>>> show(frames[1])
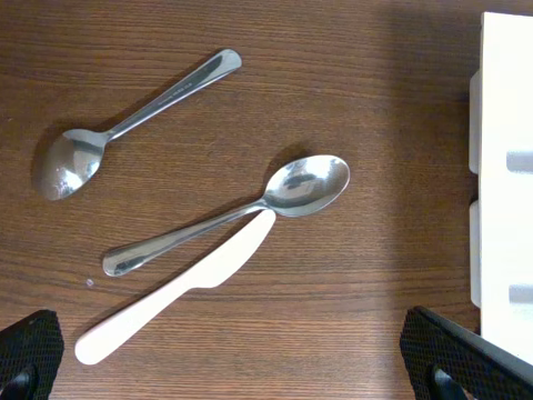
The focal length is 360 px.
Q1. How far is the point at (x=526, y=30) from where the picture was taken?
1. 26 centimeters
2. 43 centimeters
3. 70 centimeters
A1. 1

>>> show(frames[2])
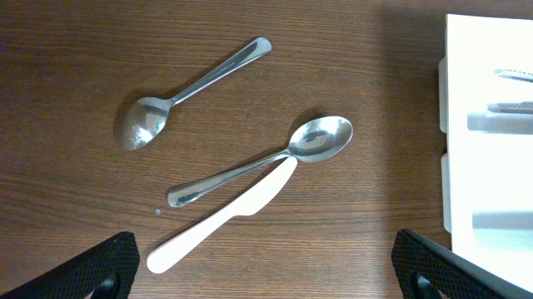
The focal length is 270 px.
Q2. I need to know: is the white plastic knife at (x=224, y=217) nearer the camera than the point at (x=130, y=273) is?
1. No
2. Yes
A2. 1

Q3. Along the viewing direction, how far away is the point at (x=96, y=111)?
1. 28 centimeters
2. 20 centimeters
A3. 1

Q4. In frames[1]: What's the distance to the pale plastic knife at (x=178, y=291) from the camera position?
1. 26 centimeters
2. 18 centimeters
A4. 1

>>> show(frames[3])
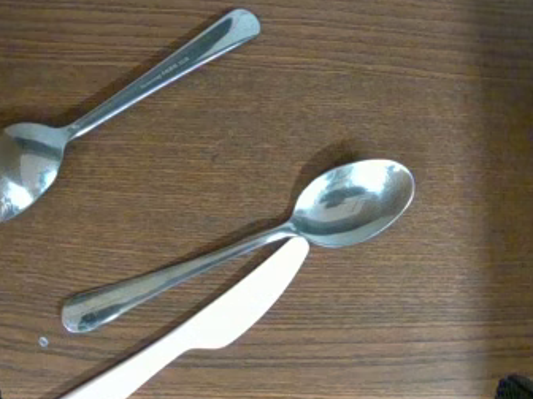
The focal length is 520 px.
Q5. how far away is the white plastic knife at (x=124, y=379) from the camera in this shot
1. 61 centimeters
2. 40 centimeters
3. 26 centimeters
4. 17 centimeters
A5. 3

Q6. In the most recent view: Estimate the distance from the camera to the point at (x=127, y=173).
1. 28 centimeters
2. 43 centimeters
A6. 1

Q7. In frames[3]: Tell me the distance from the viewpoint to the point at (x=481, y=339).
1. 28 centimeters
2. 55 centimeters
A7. 1

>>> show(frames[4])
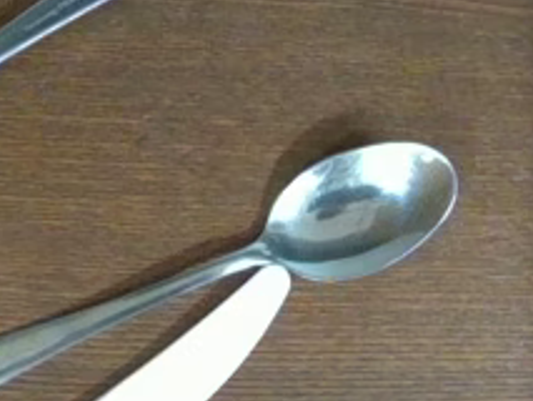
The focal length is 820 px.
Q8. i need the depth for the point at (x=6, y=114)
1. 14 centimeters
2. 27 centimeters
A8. 2

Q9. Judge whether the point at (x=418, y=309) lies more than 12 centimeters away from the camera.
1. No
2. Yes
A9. 2

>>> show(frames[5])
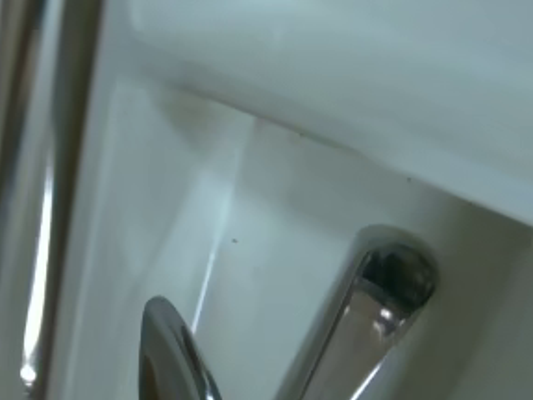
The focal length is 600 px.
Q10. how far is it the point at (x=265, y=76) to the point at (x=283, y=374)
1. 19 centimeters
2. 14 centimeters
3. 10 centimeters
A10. 3

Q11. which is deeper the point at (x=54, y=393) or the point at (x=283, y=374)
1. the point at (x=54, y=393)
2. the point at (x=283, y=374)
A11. 2

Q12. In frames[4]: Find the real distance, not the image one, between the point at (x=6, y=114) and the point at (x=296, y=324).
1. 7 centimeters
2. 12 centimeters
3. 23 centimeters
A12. 2

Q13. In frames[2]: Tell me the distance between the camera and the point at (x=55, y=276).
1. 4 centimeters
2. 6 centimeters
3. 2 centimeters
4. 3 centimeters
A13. 2

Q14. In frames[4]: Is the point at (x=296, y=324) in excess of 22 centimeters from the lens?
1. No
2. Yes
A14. 2

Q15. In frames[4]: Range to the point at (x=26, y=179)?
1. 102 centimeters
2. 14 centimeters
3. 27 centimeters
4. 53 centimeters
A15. 3

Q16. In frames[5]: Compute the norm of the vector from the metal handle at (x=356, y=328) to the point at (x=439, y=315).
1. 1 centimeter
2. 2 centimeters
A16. 2

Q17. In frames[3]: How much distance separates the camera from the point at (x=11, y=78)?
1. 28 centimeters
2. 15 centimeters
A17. 1

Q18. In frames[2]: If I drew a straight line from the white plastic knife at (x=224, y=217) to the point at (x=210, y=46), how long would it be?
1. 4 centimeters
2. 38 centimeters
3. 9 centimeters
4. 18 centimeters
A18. 4

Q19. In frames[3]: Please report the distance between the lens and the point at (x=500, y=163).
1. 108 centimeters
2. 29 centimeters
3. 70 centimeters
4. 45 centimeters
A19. 2

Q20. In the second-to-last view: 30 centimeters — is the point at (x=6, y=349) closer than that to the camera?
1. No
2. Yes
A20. 2

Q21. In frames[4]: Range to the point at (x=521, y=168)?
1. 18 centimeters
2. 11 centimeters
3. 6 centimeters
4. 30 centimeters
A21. 4

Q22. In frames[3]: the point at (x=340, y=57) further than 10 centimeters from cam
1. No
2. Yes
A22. 2

